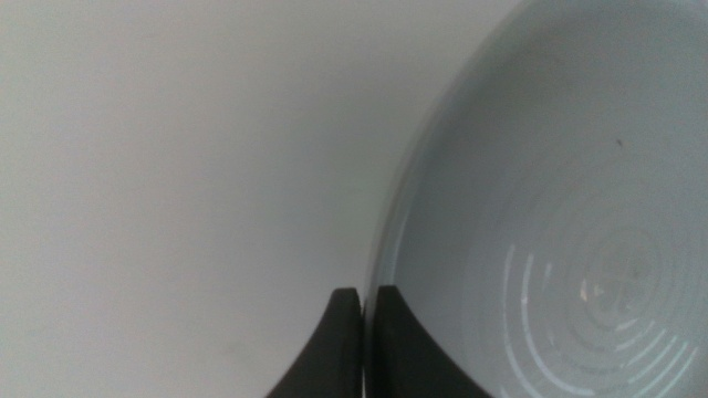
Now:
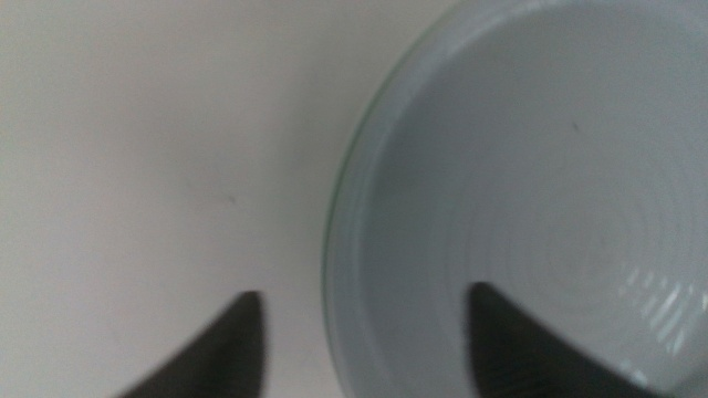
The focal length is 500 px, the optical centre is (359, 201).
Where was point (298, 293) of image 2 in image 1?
[373, 264]
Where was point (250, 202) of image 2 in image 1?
[353, 208]
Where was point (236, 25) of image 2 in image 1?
[358, 115]
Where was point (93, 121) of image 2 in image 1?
[282, 155]
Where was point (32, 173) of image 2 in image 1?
[248, 177]
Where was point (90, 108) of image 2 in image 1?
[281, 148]
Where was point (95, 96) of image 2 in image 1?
[285, 143]
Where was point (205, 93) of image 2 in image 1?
[338, 147]
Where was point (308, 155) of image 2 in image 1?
[386, 186]
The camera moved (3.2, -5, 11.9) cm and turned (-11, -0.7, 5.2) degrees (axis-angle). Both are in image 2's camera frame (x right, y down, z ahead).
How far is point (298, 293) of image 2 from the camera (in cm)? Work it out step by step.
Same point in image 1: (373, 264)
Lens distortion: small
Without the rotation = (373, 264) rotated by (11, 0.7, -5.2) degrees = (380, 166)
Shift in y = 166 − 293 = -127 px
Pixels from centre = 166 − 201 = -35 px
Depth = (focal length × move down − pixels from centre × move ahead) / shift = (500 × (-5) − (-35) × 11.9) / (-127) = (-2500 − (-416.5)) / (-127) = -2083.5 / (-127) = 16.4 cm
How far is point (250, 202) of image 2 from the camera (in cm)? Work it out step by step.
Same point in image 1: (353, 208)
Lens distortion: small
Without the rotation = (353, 208) rotated by (11, 0.7, -5.2) degrees = (355, 111)
Shift in x = 355 − 250 = 105 px
Pixels from centre = 355 − 359 = -4 px
Depth = (focal length × move right − pixels from centre × move ahead) / shift = (500 × 3.2 − (-4) × 11.9) / 105 = (1600 − (-47.6)) / 105 = 1647.6 / 105 = 15.7 cm
